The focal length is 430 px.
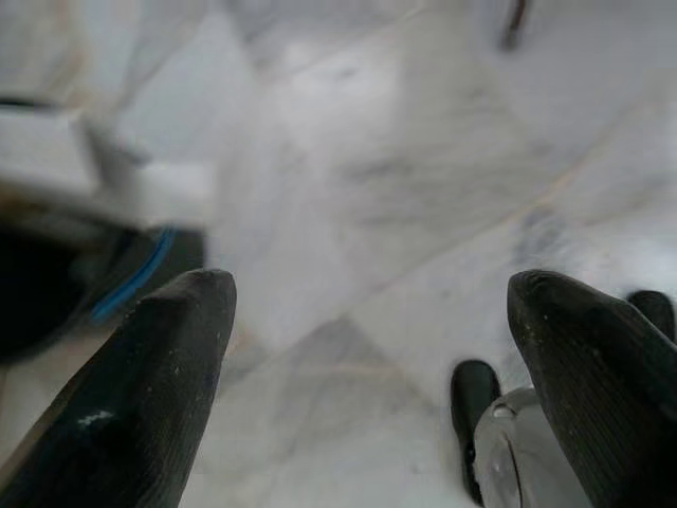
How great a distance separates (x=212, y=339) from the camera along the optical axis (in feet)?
0.277

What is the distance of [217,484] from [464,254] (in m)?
0.521

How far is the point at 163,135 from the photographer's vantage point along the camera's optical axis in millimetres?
806

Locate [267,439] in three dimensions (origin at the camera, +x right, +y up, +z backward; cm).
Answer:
(-11.8, -28.5, -65.4)

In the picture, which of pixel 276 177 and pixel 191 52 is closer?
pixel 276 177

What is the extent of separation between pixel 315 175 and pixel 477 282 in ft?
0.977

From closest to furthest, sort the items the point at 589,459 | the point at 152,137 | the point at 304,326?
the point at 589,459 < the point at 304,326 < the point at 152,137

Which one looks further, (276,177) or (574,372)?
(276,177)

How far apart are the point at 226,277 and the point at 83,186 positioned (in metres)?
0.293

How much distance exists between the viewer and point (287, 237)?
678 millimetres

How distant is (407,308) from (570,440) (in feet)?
1.851

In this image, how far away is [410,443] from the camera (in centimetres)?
61.6

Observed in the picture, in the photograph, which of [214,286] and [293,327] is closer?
[214,286]

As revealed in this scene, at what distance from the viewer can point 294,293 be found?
66.6 cm

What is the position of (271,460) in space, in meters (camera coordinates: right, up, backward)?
(-0.111, -0.316, -0.651)

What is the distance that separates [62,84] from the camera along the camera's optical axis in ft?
2.797

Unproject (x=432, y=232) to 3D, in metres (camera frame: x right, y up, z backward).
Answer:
(0.132, 0.033, -0.640)

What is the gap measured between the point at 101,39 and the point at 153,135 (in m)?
0.242

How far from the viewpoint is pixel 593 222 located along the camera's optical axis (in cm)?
60.3

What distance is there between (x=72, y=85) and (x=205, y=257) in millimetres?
507

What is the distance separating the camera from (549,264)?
1.998 feet

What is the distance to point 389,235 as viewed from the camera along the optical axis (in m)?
0.651

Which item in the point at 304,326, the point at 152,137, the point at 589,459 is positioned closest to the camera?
the point at 589,459
